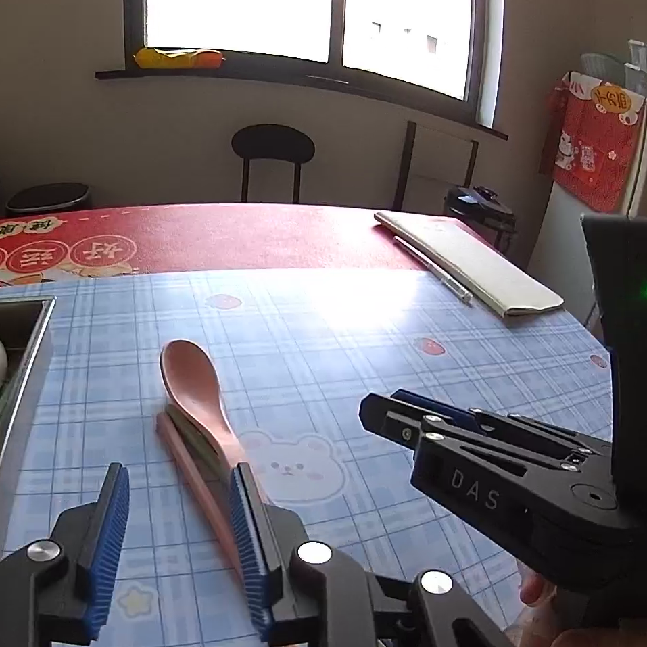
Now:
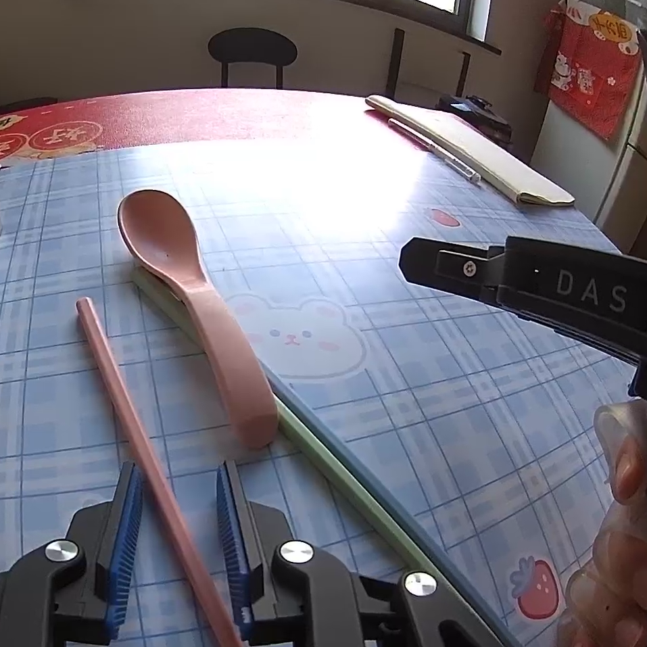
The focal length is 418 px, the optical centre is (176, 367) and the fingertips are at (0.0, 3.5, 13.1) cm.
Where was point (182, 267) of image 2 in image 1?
[208, 412]
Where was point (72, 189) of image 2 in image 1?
[113, 316]
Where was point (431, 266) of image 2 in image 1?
[380, 425]
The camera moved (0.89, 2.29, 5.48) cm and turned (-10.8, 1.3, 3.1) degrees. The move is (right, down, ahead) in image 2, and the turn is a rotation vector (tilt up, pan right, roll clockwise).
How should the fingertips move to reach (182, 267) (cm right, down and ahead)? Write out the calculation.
Same point in image 1: (208, 412)
Lens distortion: small
With the camera's turn undone = (208, 412) rotated by (10.8, -1.3, -3.1) degrees = (199, 331)
Disparity in y = 331 - 267 = 64 px
Pixels from centre = 331 - 367 = -36 px
Depth = (focal length × move down - pixels from centre × move ahead) / disparity = (418 × 2.29 - (-36) × 5.48) / 64 = (957.22 - (-197.28)) / 64 = 1154.5 / 64 = 18.0 cm
Right of the camera = (x - centre x) × depth / focal length = (182 - 176) × 18.0 / 418 = 0.3 cm
Down from the camera = (y - centre y) × depth / focal length = (267 - 367) × 18.0 / 418 = -4.3 cm
From the fingertips = (right, down, depth) - fingertips = (0.3, -4.3, 18.0) - (0.0, 3.5, 13.1) = (0.3, -7.8, 4.9) cm
Would closing now pinch that exact spot? no
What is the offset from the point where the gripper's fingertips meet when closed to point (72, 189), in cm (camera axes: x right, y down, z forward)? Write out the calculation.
Same point in image 1: (113, 316)
Lens distortion: too large to triangulate
Estimated depth ≈ 26.2 cm
Right of the camera ≈ -7.1 cm
Down from the camera ≈ -12.2 cm
From the fingertips = (right, down, depth) - fingertips = (-7.1, -12.2, 26.2) - (0.0, 3.5, 13.1) = (-7.1, -15.7, 13.1) cm
Would closing now pinch that exact spot? no
